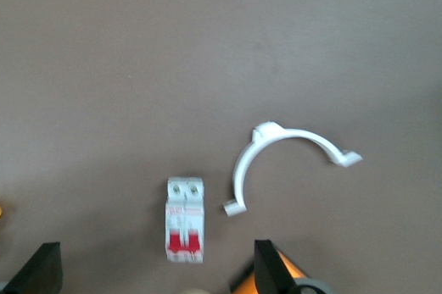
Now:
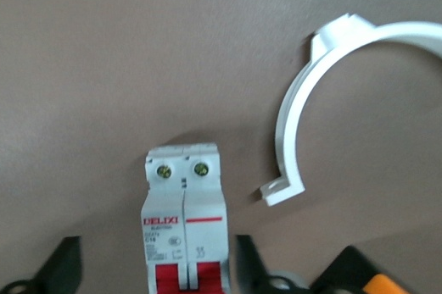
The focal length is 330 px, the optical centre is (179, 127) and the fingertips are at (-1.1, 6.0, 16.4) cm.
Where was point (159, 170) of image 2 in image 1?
[174, 188]
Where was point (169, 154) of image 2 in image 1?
[178, 180]
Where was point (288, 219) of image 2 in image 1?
[237, 224]
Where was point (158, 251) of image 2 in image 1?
[171, 222]
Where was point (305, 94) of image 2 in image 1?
[248, 158]
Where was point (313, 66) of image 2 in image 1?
[253, 144]
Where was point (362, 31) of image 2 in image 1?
[278, 130]
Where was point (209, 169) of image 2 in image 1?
[197, 190]
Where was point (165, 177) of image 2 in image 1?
[176, 192]
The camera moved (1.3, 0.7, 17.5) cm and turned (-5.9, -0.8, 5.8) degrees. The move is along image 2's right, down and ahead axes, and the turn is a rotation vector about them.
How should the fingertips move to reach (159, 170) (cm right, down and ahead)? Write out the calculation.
Match in image 1: (174, 188)
Lens distortion: small
With the camera's turn undone = (174, 188) rotated by (5.9, 0.8, -5.8) degrees = (183, 153)
Parallax in x = 183 - 159 = 24 px
Pixels from centre = 183 - 179 = 4 px
Depth = (focal length * move right - pixels from centre * move ahead) / parallax = (330 * 1.3 - 4 * 17.5) / 24 = (429 - 70) / 24 = 359 / 24 = 15.0 cm
Right of the camera = (x - centre x) * depth / focal length = (159 - 179) * 15.0 / 330 = -0.9 cm
Down from the camera = (y - centre y) * depth / focal length = (170 - 127) * 15.0 / 330 = 2.0 cm
Offset = (right, down, depth) - fingertips = (-0.9, 2.0, 15.0) - (-1.1, 6.0, 16.4) = (0.2, -4.0, -1.4) cm
Between the fingers? no
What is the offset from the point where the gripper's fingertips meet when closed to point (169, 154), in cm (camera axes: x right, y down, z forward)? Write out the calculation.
Match in image 1: (178, 180)
Lens distortion: small, but the parallax is too slight for a reliable depth
Depth by eye ≈ 16.0 cm
Right of the camera = (x - centre x) * depth / focal length = (169 - 179) * 16.0 / 330 = -0.5 cm
Down from the camera = (y - centre y) * depth / focal length = (154 - 127) * 16.0 / 330 = 1.3 cm
Offset = (right, down, depth) - fingertips = (-0.5, 1.3, 16.0) - (-1.1, 6.0, 16.4) = (0.6, -4.7, -0.4) cm
Between the fingers? no
